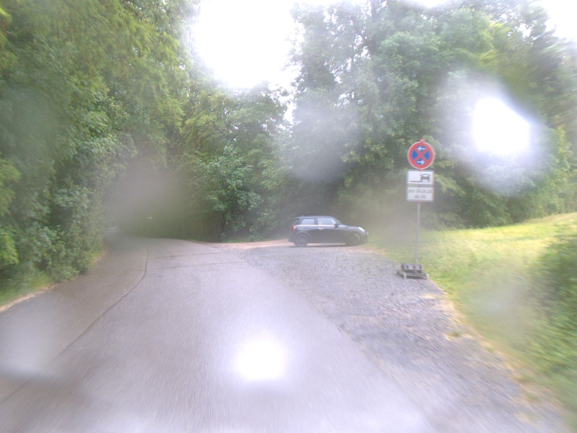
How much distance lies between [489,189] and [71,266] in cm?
2555

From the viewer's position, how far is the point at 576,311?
8443 mm

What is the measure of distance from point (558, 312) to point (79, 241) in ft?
44.3

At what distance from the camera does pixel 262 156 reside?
142 feet

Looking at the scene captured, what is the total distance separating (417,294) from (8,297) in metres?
8.18

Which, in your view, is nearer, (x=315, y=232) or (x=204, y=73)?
(x=315, y=232)

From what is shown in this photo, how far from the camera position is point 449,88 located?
122 feet

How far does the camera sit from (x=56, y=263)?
17190 millimetres

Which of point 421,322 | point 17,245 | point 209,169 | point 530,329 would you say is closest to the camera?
point 530,329

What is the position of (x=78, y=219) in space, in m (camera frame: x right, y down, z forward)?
(-5.49, 0.07, 16.60)

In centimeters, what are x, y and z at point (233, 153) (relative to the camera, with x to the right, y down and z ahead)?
(-360, -392, 4211)

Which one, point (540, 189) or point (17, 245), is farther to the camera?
point (540, 189)

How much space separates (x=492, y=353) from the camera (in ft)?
23.8

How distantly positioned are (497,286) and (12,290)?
31.6ft

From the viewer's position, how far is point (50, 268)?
55.3 ft

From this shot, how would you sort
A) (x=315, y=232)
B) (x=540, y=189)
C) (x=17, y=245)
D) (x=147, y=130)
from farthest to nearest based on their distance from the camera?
(x=540, y=189), (x=147, y=130), (x=315, y=232), (x=17, y=245)

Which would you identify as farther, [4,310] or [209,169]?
[209,169]

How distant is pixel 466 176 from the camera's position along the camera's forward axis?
3752cm

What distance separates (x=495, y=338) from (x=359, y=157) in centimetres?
2747

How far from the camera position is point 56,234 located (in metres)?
14.8

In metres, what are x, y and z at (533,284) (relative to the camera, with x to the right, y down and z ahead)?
(3.63, 0.96, 9.74)

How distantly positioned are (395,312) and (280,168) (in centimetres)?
3126

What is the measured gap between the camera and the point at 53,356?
7.20 metres
